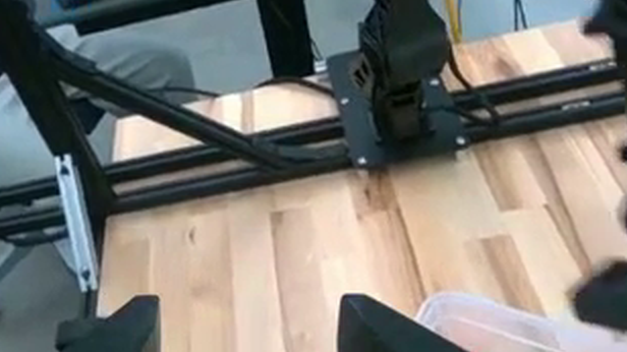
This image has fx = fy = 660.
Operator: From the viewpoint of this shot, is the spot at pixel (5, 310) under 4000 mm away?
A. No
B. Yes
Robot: B
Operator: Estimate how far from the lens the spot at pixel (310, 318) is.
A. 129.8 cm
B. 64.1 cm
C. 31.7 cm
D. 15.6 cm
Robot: B
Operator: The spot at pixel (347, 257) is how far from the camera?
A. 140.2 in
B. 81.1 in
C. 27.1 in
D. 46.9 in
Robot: C
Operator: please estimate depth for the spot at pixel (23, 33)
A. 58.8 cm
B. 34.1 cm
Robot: A
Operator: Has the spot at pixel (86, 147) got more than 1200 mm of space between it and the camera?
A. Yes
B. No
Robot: B
